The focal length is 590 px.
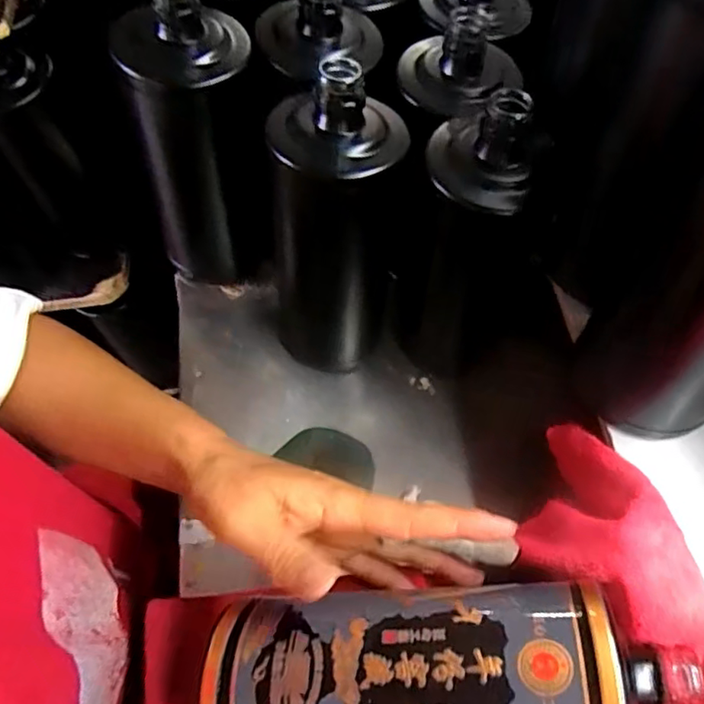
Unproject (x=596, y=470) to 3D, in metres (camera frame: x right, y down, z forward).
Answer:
(0.126, 0.062, 0.288)

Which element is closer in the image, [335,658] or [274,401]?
[335,658]

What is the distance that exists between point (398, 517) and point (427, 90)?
261 millimetres

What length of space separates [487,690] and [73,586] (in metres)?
0.207

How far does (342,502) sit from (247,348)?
231 millimetres

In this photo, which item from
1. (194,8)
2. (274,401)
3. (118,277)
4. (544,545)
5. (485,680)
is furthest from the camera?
(118,277)

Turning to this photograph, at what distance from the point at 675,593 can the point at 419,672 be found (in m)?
0.111

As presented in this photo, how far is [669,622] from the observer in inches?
8.50

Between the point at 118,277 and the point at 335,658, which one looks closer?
the point at 335,658

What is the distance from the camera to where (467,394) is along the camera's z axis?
0.441m

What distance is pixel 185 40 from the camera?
0.370 m

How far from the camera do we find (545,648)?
0.200 meters

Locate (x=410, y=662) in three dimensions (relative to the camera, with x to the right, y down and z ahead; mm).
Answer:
(22, 120, 210)

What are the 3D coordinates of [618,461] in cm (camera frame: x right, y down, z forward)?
(13.4, 5.6, 28.1)

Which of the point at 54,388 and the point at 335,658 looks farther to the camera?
the point at 54,388

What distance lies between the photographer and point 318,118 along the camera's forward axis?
1.101 ft

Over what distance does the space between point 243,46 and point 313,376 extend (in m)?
0.212

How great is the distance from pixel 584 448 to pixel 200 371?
0.918 feet

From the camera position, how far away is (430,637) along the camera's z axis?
8.50 inches

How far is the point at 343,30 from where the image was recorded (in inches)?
15.56

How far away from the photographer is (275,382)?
0.443 meters

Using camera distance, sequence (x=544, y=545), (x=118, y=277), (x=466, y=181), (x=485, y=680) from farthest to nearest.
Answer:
(x=118, y=277)
(x=466, y=181)
(x=544, y=545)
(x=485, y=680)

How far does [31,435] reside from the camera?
13.25 inches
